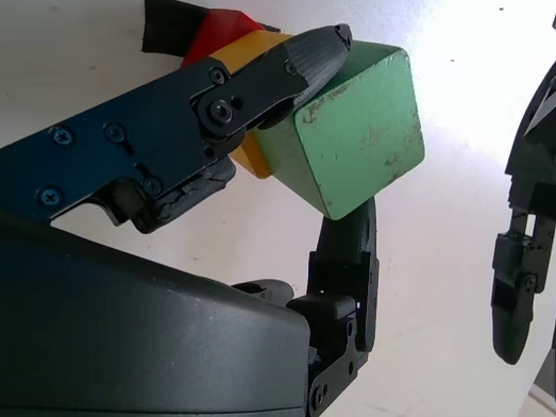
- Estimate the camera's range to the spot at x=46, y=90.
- 22.3 cm
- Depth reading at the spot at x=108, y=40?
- 22.8 cm
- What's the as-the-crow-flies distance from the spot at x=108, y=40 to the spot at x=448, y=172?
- 30.4 cm
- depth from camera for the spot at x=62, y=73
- 22.4 cm
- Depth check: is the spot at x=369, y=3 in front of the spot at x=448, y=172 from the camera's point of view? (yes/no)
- yes
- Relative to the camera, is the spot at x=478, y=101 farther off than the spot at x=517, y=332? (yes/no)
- yes
